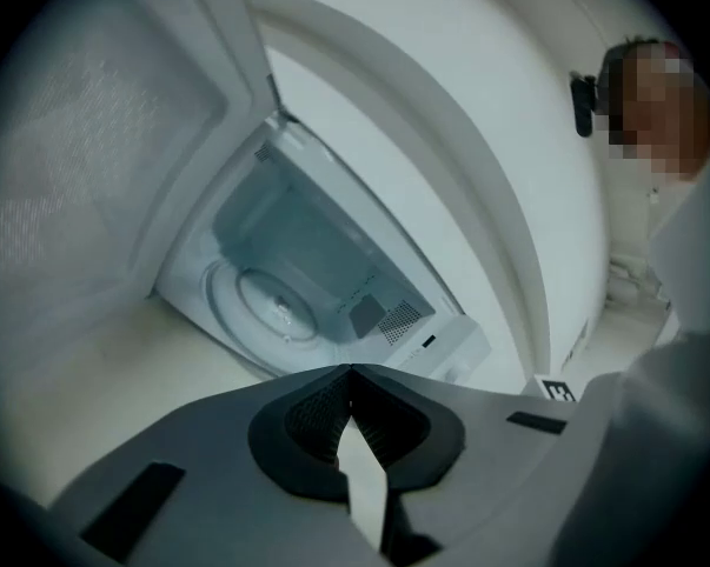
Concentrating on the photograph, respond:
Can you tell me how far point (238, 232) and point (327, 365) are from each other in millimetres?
309

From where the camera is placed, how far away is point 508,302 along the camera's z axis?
737mm

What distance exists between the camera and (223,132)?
0.086 metres

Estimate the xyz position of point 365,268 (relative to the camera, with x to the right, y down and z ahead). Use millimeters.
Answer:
(28, -39, 471)

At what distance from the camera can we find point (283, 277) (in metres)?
0.406

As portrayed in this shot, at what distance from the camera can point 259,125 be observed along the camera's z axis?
109 mm

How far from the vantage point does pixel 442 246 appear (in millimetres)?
587

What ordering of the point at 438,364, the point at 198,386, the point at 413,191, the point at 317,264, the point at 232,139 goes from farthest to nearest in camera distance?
the point at 413,191 > the point at 317,264 > the point at 438,364 > the point at 198,386 > the point at 232,139

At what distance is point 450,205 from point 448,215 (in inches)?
1.59

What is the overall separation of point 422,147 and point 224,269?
663 mm

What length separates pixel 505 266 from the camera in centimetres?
67.5

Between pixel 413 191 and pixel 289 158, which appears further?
pixel 413 191

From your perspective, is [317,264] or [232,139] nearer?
[232,139]

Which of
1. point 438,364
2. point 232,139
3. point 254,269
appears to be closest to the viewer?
point 232,139

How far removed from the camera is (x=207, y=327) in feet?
0.561

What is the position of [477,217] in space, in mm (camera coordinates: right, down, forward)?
(475, -255, 588)

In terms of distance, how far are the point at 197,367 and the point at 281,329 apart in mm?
133

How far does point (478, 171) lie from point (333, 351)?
70.8cm

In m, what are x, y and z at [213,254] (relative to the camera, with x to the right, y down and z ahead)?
(-0.228, -0.046, 0.239)

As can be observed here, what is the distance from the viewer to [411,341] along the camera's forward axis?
243 mm

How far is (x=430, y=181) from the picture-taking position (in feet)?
1.716

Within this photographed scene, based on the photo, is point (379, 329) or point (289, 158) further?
point (379, 329)

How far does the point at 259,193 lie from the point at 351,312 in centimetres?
31.1
